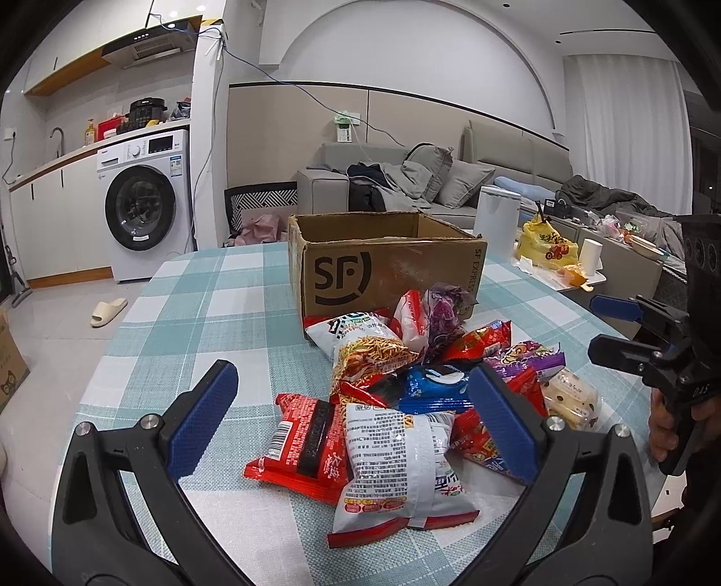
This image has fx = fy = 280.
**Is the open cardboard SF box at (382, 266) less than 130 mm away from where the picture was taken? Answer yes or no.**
no

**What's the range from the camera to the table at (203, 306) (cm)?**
around 39.4 cm

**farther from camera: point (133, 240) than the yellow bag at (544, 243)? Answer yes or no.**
yes

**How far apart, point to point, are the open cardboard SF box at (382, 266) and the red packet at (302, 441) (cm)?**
around 20.1 cm

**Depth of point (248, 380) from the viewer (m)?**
around 0.267 m

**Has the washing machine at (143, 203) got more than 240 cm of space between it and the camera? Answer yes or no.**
no

